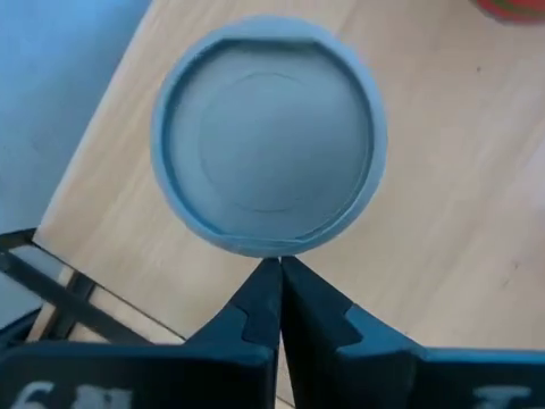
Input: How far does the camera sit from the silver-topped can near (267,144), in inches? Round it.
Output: 4 inches.
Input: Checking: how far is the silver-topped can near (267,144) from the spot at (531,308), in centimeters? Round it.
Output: 34 centimeters.
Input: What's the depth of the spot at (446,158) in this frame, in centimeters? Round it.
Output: 18 centimeters.
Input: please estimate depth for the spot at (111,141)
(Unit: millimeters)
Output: 183 millimeters.
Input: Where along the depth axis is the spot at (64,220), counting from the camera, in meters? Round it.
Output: 0.19 meters.
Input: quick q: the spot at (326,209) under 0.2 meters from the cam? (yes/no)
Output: Yes.
